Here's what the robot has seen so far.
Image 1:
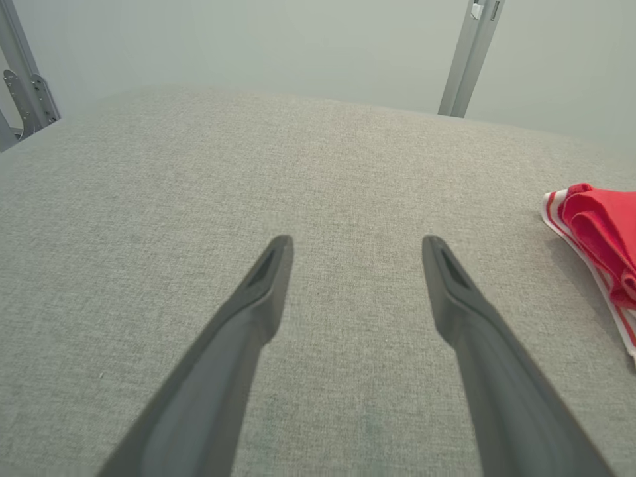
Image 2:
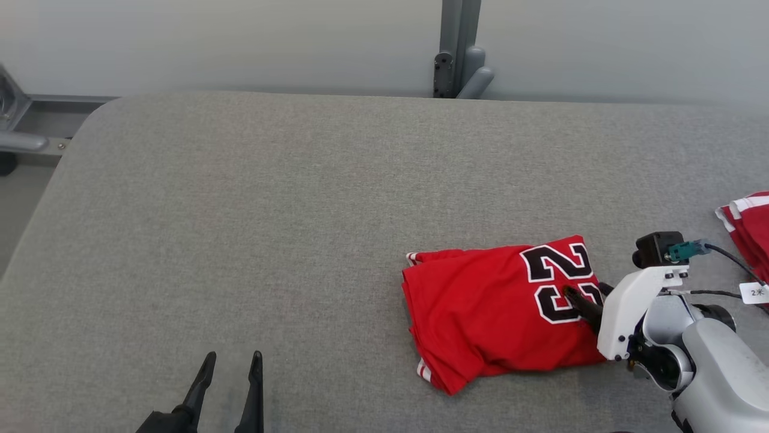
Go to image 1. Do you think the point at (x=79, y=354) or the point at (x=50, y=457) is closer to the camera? The point at (x=50, y=457).
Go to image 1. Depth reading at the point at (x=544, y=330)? Around 18.7 cm.
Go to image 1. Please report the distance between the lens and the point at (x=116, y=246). Around 22.1 cm.
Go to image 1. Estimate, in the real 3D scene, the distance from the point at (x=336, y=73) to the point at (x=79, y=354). Around 70.6 cm.
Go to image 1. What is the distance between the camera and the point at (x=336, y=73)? Around 70.8 cm.
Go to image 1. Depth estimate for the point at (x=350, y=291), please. Around 20.3 cm.
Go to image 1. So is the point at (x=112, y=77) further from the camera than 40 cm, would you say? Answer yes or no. Yes.
